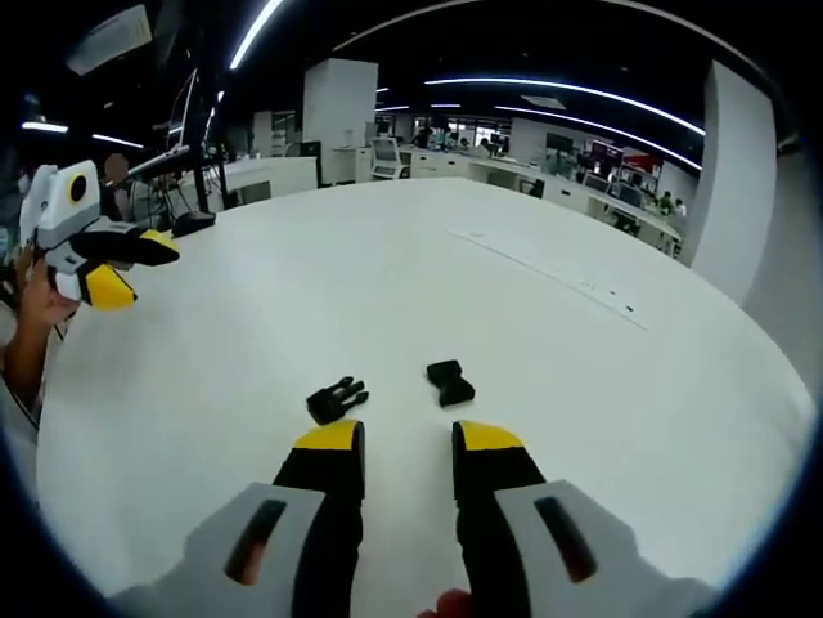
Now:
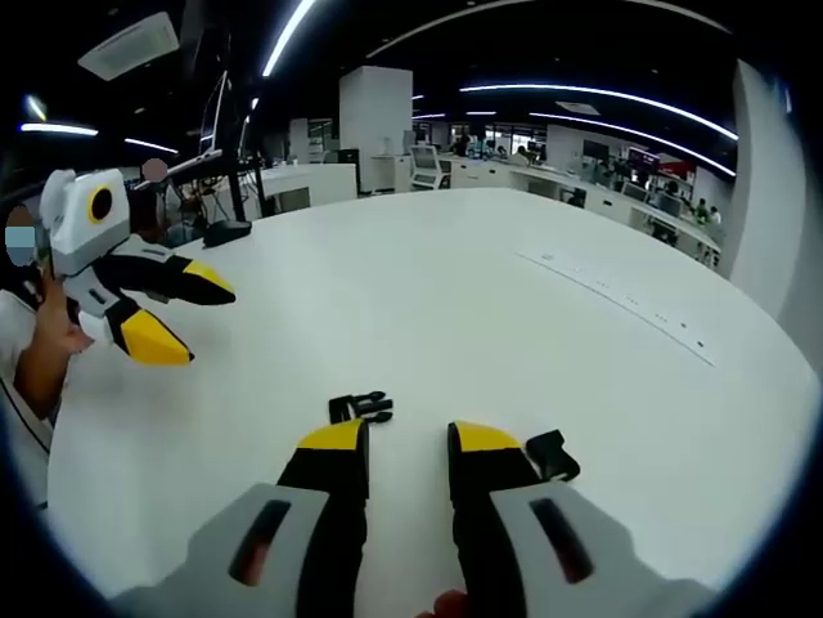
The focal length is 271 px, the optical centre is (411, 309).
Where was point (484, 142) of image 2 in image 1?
[447, 134]
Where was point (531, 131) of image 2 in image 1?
[496, 124]
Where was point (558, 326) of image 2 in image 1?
[476, 290]
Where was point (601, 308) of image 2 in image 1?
[523, 277]
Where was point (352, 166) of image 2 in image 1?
[314, 159]
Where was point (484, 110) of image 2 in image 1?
[448, 102]
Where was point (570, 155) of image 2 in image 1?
[533, 147]
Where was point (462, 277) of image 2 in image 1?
[395, 253]
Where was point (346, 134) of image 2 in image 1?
[309, 127]
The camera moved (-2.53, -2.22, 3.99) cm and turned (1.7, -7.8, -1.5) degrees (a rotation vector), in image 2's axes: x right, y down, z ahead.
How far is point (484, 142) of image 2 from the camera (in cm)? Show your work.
Same point in image 1: (447, 134)
Lens distortion: too large to triangulate
Depth ≈ 404.9 cm
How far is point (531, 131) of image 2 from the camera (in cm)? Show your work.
Same point in image 1: (496, 124)
Lens distortion: too large to triangulate
Depth ≈ 411.0 cm
